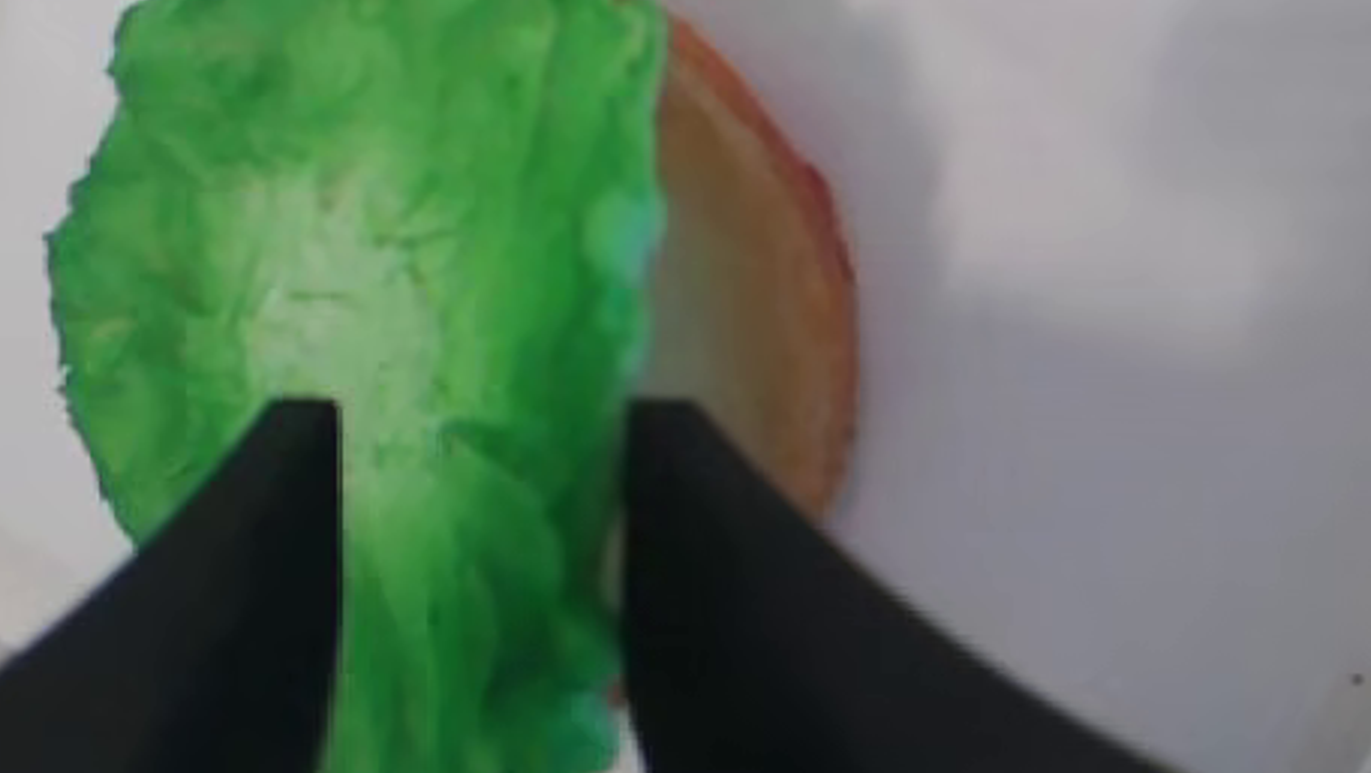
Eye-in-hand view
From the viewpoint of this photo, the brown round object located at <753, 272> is 0.17 meters away.
